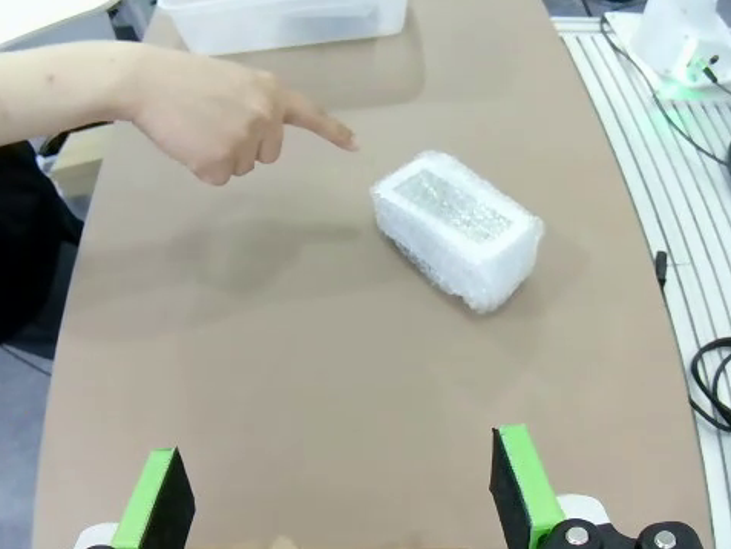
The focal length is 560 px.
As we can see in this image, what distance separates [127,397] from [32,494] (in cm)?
122.4

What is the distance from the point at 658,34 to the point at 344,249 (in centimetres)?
67.8

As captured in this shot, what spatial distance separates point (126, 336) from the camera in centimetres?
50.4

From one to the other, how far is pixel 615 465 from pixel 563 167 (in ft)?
1.018

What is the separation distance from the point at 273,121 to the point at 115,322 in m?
0.269

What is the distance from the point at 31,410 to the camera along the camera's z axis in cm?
144.1

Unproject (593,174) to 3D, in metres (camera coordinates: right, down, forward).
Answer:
(0.245, -0.108, 0.558)

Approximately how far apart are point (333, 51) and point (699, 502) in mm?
653

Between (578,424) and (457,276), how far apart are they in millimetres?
161

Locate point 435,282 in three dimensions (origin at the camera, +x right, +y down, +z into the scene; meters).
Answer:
(0.065, 0.007, 0.507)

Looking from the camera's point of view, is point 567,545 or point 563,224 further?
point 563,224

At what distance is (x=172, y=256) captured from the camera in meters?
0.546

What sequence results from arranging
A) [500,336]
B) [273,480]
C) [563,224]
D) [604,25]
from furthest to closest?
1. [604,25]
2. [563,224]
3. [500,336]
4. [273,480]

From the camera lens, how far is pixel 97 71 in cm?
33.5

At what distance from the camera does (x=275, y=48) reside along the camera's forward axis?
700mm

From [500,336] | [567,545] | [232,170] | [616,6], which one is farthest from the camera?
[616,6]

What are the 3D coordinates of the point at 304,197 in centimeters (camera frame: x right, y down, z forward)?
(-6.3, -8.0, 57.0)

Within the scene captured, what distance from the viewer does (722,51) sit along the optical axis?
760 mm

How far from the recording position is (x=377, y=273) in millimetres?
517

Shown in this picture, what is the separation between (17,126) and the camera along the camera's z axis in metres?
0.335

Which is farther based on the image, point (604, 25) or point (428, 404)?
point (604, 25)

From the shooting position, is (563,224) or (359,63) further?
(359,63)

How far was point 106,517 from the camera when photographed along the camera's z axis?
416 millimetres
